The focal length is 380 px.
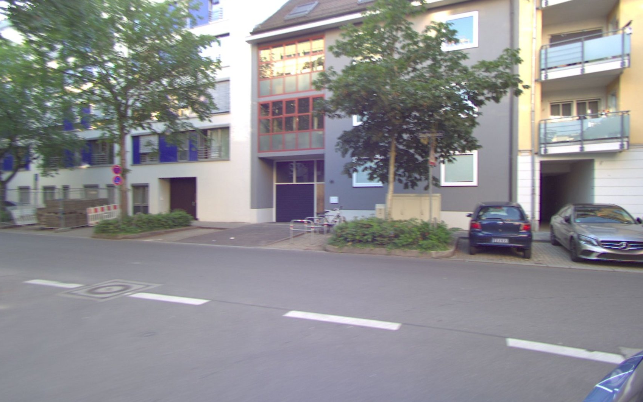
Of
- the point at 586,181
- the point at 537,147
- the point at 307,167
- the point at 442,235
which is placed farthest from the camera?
the point at 307,167

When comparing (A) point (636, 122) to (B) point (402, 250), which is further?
(A) point (636, 122)

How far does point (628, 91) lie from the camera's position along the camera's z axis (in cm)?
1456

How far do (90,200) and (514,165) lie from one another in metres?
21.4

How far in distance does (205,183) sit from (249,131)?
414 cm

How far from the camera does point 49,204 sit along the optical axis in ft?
63.5

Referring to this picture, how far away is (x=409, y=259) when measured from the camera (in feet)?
33.2

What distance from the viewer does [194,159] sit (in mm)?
22276

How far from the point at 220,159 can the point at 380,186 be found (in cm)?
952

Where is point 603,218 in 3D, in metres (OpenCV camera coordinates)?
(7.83, 0.46, 10.79)

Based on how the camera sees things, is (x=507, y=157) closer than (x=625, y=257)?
No

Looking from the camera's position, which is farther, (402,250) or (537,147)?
(537,147)

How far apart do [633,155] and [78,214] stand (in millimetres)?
25499

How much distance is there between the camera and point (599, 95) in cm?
1627

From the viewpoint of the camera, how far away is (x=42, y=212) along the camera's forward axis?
72.8ft

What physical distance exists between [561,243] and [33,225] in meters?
25.4

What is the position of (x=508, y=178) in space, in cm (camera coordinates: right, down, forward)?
(775, -89, 1600)

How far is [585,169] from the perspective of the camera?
16.8 meters

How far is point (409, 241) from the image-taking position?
1124 centimetres

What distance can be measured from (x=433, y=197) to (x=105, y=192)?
72.9ft

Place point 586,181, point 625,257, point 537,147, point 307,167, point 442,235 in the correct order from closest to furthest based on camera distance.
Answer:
point 625,257, point 442,235, point 537,147, point 586,181, point 307,167

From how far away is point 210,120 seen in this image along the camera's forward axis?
21865 millimetres

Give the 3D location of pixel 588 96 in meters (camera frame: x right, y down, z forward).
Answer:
(11.37, -4.29, 16.49)
